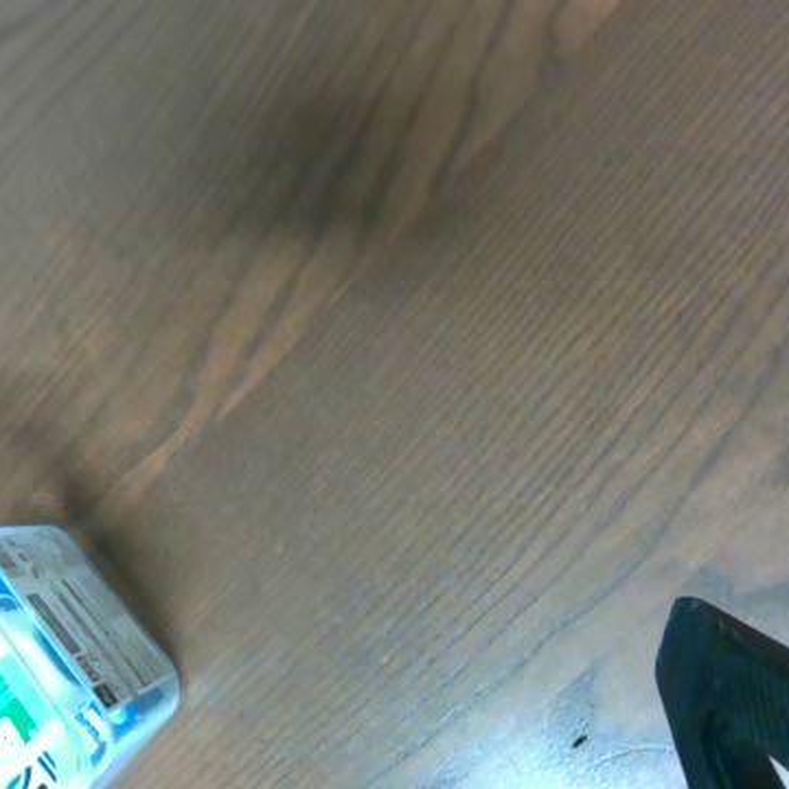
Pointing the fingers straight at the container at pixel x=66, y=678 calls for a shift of 0.09m left and 0.14m down.
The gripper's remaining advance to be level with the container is 0.13m.
